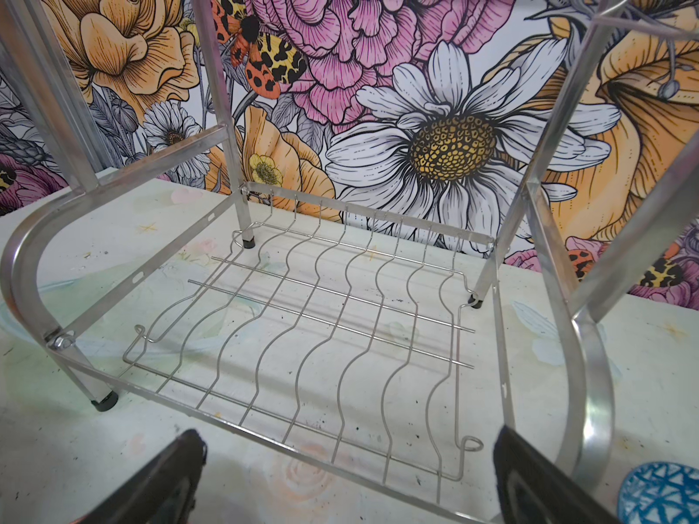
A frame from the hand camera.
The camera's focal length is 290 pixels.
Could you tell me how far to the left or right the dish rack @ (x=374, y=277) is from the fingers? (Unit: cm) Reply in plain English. The left-right offset of the dish rack @ (x=374, y=277) with respect to the end effector is 4.0 centimetres right.
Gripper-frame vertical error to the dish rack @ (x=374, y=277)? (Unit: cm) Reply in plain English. The up/down offset of the dish rack @ (x=374, y=277) from the tool axis, in the gripper's frame, is 8.7 centimetres down.
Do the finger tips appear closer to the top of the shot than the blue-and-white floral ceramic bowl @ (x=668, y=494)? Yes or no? Yes.
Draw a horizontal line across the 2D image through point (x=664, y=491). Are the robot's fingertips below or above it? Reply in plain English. In the 2D image, the robot's fingertips are above point (x=664, y=491).
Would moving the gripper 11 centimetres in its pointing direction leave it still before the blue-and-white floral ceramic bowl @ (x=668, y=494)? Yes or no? no
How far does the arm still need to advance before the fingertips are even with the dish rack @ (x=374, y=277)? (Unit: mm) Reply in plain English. Moving straight along its axis, the tool tip reaches the level of the dish rack @ (x=374, y=277) after 284 millimetres.
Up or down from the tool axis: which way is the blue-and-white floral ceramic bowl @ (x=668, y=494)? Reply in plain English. To aim directly at the blue-and-white floral ceramic bowl @ (x=668, y=494), the end effector must shift, in its own frame, down.
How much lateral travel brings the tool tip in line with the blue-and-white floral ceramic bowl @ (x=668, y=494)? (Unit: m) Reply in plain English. Taken left-right from the claw, the blue-and-white floral ceramic bowl @ (x=668, y=494) is located 0.221 metres right.
